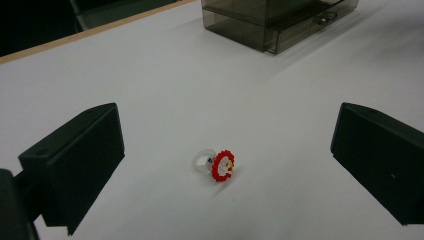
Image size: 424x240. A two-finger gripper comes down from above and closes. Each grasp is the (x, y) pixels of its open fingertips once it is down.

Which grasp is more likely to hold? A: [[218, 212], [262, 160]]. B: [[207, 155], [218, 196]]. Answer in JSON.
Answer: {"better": "B", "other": "misses"}

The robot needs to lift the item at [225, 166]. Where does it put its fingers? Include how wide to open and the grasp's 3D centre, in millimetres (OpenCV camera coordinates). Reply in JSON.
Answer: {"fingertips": [[199, 197], [242, 149]], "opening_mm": 53, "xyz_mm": [8, 39, 167]}

